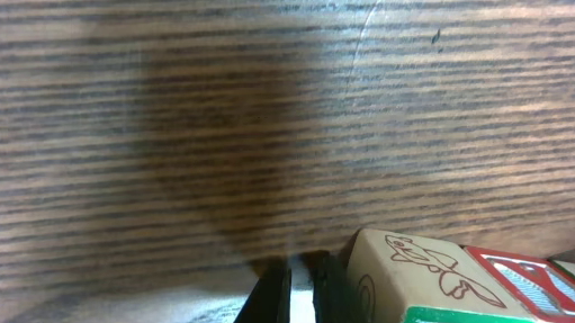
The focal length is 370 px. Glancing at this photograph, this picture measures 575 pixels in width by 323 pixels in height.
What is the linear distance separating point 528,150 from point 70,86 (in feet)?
0.36

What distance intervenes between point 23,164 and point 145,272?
0.121ft

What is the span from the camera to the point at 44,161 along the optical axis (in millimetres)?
81

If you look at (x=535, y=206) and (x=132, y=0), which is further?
(x=535, y=206)

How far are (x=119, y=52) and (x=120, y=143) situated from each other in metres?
0.02

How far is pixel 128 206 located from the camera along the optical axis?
0.284 feet

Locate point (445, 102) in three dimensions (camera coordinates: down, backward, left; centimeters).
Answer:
(-1.4, -8.7, -3.8)

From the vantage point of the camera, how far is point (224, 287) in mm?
96

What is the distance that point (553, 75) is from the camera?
3.43 inches

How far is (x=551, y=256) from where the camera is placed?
10.4cm

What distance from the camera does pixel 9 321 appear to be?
0.09 metres

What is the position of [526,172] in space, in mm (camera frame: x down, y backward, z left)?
(3, -95, -63)

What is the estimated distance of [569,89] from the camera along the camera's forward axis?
0.09 meters

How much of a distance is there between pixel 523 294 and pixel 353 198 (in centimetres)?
4.3

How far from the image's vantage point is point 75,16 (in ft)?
0.24

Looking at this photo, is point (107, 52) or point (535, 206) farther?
point (535, 206)

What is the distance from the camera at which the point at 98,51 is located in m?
0.07

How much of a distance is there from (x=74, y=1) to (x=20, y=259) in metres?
0.06

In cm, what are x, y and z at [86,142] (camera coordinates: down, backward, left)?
(-0.4, -8.1, 4.4)

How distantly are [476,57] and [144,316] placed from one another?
0.343 feet
